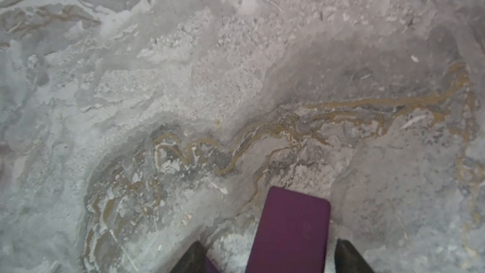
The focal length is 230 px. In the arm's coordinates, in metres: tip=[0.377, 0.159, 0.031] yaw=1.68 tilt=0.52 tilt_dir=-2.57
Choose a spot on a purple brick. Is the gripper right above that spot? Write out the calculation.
Purple brick: at (284, 252)
Going straight down, the gripper lands at: (274, 255)
Error right in the image ≈ 0.004 m
Error up in the image ≈ 0.002 m
Image right, in the arm's axes = (cos(yaw), sin(yaw)) = (cos(1.68), sin(1.68)) = (-0.109, 0.994)
Image up, in the arm's axes = (-sin(yaw), cos(yaw)) = (-0.994, -0.109)
Move = error right × image right + error up × image up = 0.004 × (-0.109, 0.994) + 0.002 × (-0.994, -0.109) = (-0.002, 0.004) m
Goal = tip + move = (0.377, 0.159) + (-0.002, 0.004) = (0.375, 0.163) m
Length of the move = √((-0.002)² + 0.004²) = 0.004 m
Lined up (within 0.02 m)? 0.004 < 0.02, so yes
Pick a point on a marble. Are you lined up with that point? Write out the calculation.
Marble: at (278, 59)
Going straight down, the gripper lands at: (274, 255)
Error right in the image ≈ -0.003 m
Error up in the image ≈ 0.078 m
Image right, in the arm's axes = (cos(yaw), sin(yaw)) = (cos(1.68), sin(1.68)) = (-0.109, 0.994)
Image up, in the arm's axes = (-sin(yaw), cos(yaw)) = (-0.994, -0.109)
Move = error right × image right + error up × image up = -0.003 × (-0.109, 0.994) + 0.078 × (-0.994, -0.109) = (-0.077, -0.011) m
Goal = tip + move = (0.377, 0.159) + (-0.077, -0.011) = (0.300, 0.148) m
Length of the move = √((-0.077)² + (-0.011)²) = 0.078 m
Lined up (within 0.02 m)? 0.078 ≥ 0.02, so no
